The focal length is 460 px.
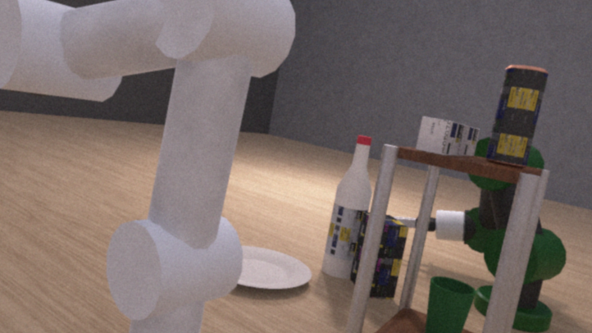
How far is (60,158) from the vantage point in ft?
5.490

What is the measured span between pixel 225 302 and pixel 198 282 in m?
0.319

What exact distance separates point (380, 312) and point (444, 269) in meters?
0.400

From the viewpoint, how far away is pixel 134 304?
17.94 inches

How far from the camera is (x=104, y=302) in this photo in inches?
27.31

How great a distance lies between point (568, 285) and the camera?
1223mm

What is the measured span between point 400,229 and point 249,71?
0.536m

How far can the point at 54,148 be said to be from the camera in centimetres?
184.3

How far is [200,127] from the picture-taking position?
437mm

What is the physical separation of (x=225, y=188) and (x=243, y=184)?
134.5 centimetres

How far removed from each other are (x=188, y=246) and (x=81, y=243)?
55.2 cm

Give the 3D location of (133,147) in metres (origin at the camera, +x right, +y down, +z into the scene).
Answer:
(-0.797, -0.094, 2.255)

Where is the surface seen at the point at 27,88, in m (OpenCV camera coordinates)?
(-0.272, -0.079, 0.468)

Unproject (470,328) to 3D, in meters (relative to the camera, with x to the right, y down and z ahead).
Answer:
(0.316, 0.294, 0.832)

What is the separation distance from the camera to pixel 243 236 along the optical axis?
1138 mm

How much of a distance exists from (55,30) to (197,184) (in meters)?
0.205

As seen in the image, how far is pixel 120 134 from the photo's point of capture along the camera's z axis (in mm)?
2666

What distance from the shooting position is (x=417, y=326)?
0.767 metres
